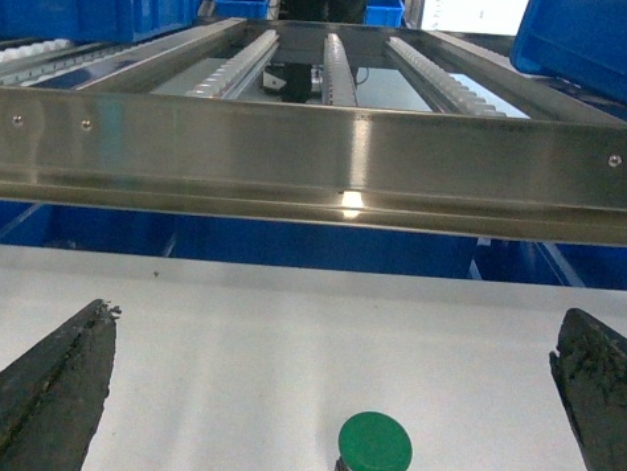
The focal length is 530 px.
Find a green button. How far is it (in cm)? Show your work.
Pixel: (375, 446)
Edge pixels: (342, 430), (409, 464)
Apparent size = √((409 − 342)² + (464 − 430)²) = 75 px
Actual size ≈ 3.7 cm
Distance = focal length × actual size ÷ apparent size = 530 × 3.7 ÷ 75 = 26.1 cm
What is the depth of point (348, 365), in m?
0.41
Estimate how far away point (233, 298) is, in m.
0.47
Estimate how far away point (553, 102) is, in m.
0.50
